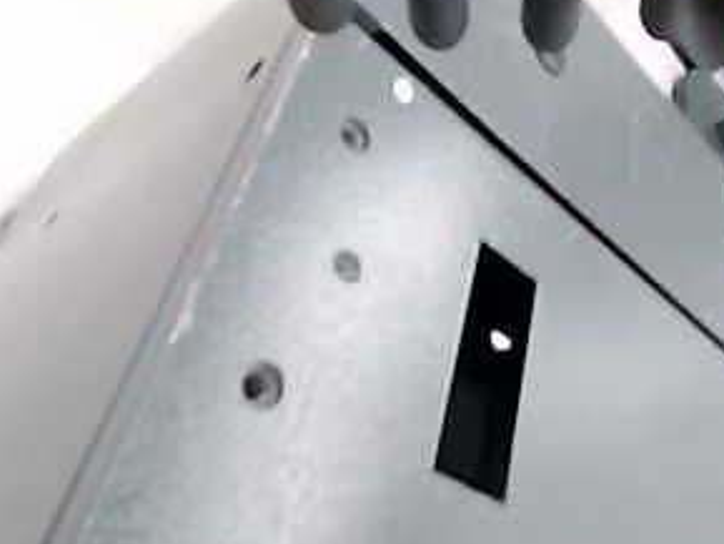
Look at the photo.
> Please report the distance between the lens and the spot at pixel (269,94). (in cm) No need to be exact. Say it as you would aloud.
twenty-seven centimetres
> How much farther than the spot at pixel (647,487) is the spot at pixel (652,139) from the camera, in cm? No need to be exact. Say it as you would aloud.
ten centimetres
> How much distance separates the camera from the spot at pixel (589,409), in cm? No need to be exact. Say it as you would aloud.
thirty-one centimetres
> closer one? the spot at pixel (647,379) / the spot at pixel (254,357)
the spot at pixel (254,357)
